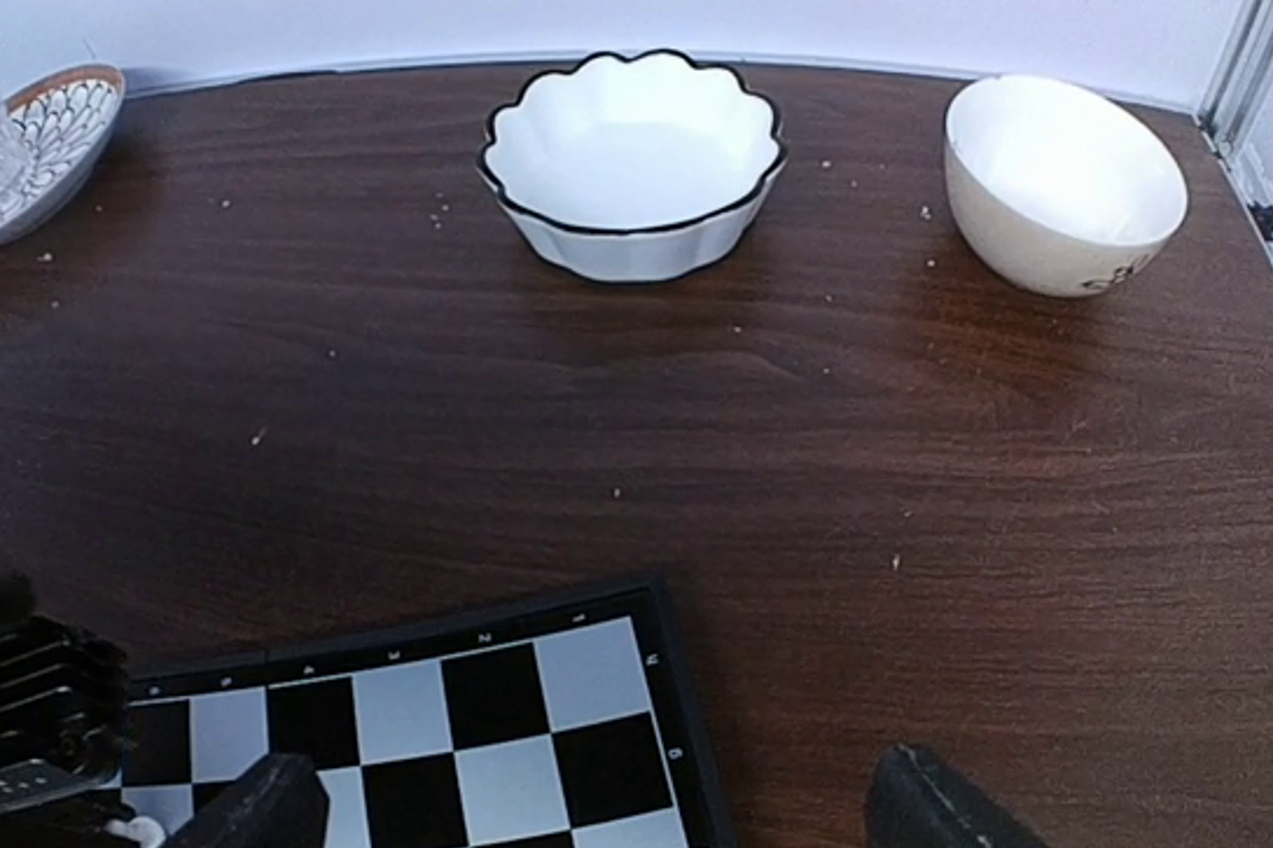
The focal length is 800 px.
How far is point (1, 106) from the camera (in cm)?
43.3
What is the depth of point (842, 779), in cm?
22.5
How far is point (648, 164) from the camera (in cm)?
39.0
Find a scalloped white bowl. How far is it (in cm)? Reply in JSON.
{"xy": [631, 169], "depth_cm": 38.9}
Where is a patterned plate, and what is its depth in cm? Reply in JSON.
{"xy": [66, 110], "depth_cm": 51.3}
